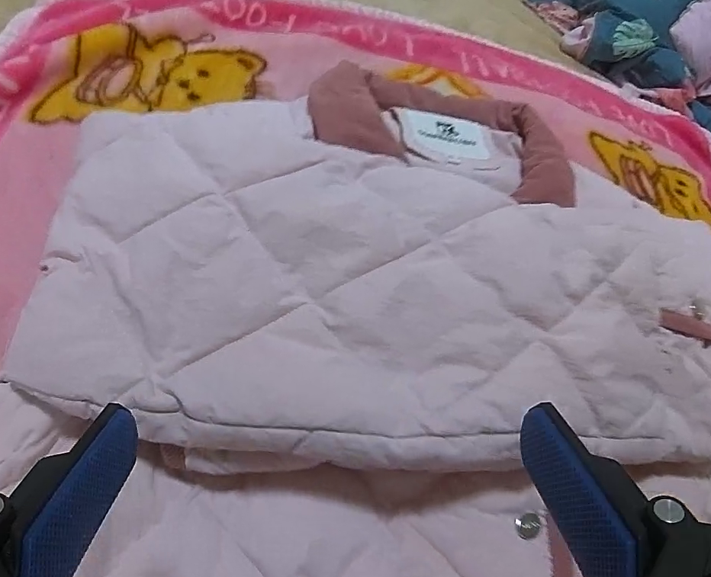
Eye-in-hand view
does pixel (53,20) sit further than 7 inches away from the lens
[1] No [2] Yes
[2] Yes
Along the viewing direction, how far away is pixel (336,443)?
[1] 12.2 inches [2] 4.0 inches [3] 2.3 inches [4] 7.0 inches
[4] 7.0 inches
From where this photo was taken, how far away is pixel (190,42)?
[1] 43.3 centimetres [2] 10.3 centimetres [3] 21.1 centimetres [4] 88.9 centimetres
[1] 43.3 centimetres
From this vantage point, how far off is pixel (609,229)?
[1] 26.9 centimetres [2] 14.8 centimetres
[1] 26.9 centimetres
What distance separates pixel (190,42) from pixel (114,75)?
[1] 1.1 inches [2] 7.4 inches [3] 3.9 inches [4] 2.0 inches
[3] 3.9 inches
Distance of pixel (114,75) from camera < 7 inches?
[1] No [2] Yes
[1] No
